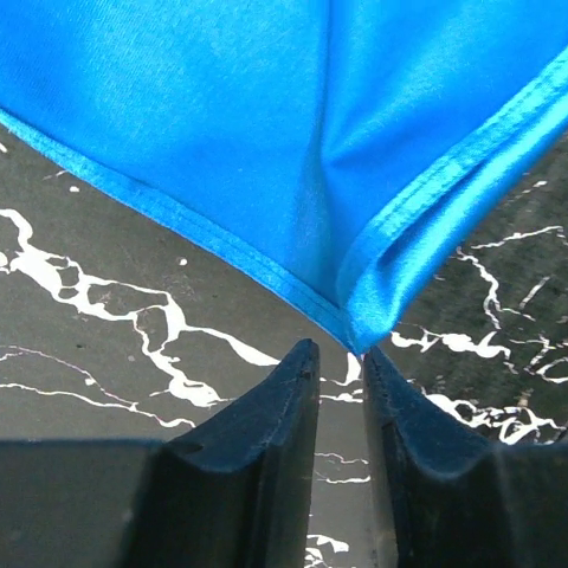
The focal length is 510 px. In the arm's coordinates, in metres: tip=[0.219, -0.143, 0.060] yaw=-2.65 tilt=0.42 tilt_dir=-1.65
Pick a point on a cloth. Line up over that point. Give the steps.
Cloth: pixel (316, 130)
Going straight down, the gripper lands at: (316, 290)
Error right in the picture ~ 0.002 m
Error up in the picture ~ 0.053 m
Picture right, in the arm's axes = (cos(yaw), sin(yaw)) = (cos(-2.65), sin(-2.65)) = (-0.882, -0.472)
Picture up, in the arm's axes = (-sin(yaw), cos(yaw)) = (0.472, -0.882)
Move = error right * picture right + error up * picture up = 0.002 * (-0.882, -0.472) + 0.053 * (0.472, -0.882) = (0.023, -0.048) m
New position = tip + move = (0.219, -0.143) + (0.023, -0.048) = (0.242, -0.191) m
Distance to move = sqrt(0.023**2 + (-0.048)**2) = 0.053 m
Lined up before moving (within 0.02 m)? 0.053 >= 0.02, so no
